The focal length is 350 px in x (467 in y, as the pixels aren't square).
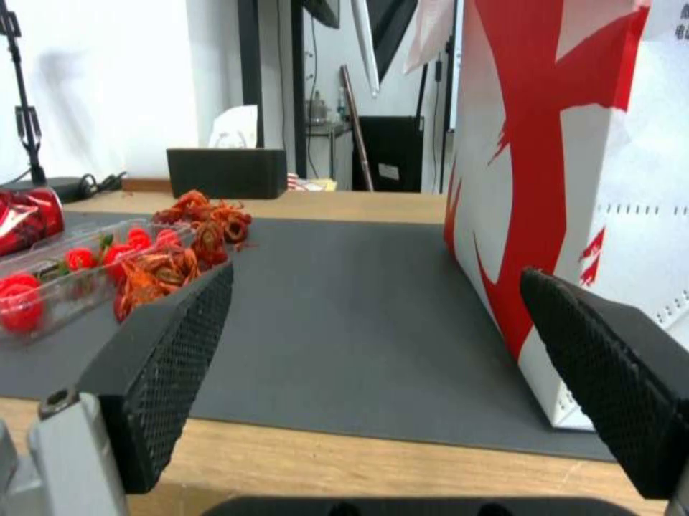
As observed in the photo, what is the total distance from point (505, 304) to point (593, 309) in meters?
0.171

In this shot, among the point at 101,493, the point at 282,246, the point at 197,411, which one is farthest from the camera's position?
the point at 282,246

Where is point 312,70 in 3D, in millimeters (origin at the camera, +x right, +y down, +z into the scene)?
(-242, -1032, 2549)

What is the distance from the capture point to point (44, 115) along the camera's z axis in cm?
86.0

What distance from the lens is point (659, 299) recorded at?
175mm

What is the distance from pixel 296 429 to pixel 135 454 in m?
0.140

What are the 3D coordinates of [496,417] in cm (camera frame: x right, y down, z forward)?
(9.0, 7.2, 20.7)

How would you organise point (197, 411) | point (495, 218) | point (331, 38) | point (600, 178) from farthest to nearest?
point (331, 38) > point (495, 218) > point (197, 411) > point (600, 178)

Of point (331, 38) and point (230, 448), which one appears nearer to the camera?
point (230, 448)

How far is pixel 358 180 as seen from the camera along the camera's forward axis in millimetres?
2701

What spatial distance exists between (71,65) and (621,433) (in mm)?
1099

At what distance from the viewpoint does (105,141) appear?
85.7cm

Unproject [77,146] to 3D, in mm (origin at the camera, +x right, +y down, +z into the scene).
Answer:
(-674, -210, 869)

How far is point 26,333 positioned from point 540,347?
38.6cm

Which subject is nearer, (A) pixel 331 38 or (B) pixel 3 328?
(B) pixel 3 328

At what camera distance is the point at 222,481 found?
17.6 cm

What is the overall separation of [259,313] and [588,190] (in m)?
0.259

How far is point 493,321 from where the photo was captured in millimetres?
301

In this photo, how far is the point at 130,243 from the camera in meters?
0.389

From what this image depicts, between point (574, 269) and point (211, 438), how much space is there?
0.211m

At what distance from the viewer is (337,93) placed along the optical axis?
2.676m

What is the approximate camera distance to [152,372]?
78 mm

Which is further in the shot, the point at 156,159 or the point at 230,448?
the point at 156,159
